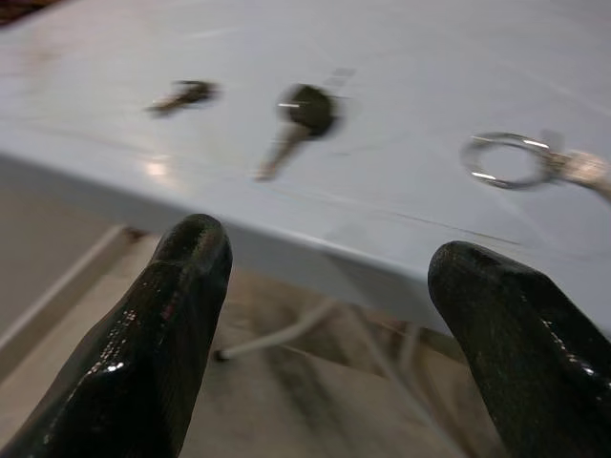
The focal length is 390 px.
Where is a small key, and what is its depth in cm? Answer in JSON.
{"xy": [196, 91], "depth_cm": 29.0}
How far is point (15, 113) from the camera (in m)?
0.302
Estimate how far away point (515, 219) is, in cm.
18.4
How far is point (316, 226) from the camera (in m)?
0.194
